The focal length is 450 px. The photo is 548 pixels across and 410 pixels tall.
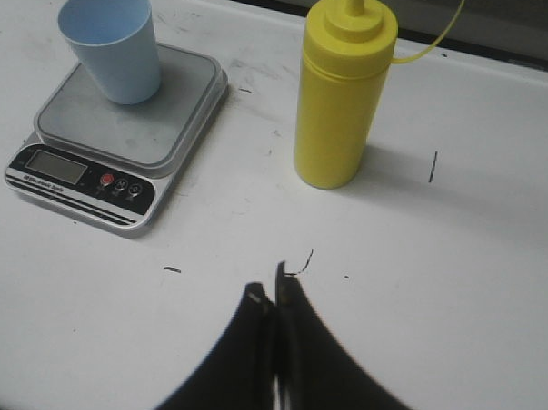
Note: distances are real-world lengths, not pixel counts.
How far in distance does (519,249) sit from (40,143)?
0.443 m

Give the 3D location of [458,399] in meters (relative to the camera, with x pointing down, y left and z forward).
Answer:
(0.143, -0.135, 0.338)

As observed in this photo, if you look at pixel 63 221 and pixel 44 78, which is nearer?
pixel 63 221

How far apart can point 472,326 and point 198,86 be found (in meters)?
0.320

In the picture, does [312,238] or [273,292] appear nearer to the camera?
[273,292]

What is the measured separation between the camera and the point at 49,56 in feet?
1.649

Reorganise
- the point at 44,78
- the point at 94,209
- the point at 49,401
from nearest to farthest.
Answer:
the point at 49,401 → the point at 94,209 → the point at 44,78

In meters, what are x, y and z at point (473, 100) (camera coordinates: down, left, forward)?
(-0.112, -0.213, 0.481)

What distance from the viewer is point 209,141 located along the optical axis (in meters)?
0.446

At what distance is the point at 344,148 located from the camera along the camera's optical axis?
367 millimetres

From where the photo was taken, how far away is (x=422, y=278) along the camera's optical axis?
384mm

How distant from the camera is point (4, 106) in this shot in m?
0.467

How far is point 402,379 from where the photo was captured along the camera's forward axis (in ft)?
1.128

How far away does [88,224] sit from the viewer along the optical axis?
399 mm

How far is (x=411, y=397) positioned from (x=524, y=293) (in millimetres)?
133

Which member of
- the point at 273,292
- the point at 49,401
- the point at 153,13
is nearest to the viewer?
the point at 273,292

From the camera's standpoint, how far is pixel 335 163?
0.387m

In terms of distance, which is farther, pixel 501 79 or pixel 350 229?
pixel 501 79

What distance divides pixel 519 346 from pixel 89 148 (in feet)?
1.291

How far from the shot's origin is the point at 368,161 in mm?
441

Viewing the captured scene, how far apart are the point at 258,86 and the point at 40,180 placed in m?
0.236

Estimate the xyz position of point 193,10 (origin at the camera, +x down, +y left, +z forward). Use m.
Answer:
(-0.239, 0.099, 0.543)

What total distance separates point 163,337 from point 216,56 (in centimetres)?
31.3
